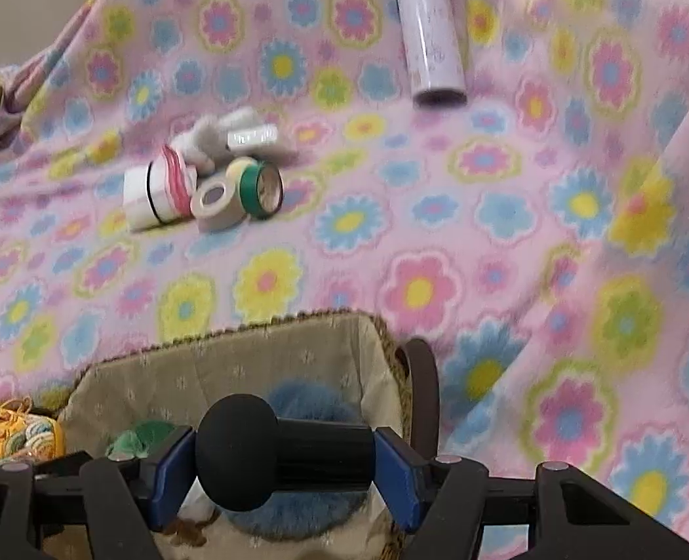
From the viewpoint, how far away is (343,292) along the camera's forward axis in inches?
13.55

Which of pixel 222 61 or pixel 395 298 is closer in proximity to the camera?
pixel 395 298

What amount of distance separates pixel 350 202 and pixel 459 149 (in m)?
0.12

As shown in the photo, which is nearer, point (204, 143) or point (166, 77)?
point (204, 143)

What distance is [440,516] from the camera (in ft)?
0.24

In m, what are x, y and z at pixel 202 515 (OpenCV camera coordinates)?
(-0.094, 0.158, 0.294)

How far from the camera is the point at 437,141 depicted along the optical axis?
0.47 meters

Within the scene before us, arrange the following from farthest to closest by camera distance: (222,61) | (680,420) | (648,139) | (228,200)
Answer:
(222,61), (228,200), (648,139), (680,420)

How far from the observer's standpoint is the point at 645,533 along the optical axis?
0.192 feet

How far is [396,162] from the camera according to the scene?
45.8cm

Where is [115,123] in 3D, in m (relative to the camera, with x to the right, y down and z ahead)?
(-0.302, -0.218, 0.590)

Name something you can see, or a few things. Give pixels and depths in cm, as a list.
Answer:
- black knobbed handle (273, 452): 12.6 cm

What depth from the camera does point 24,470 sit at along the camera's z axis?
75 millimetres

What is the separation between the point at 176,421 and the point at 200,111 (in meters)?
0.40

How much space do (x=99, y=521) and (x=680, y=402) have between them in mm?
312

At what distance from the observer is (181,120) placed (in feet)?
1.92

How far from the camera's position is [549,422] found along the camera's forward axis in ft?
0.93

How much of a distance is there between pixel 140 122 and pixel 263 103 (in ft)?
0.54
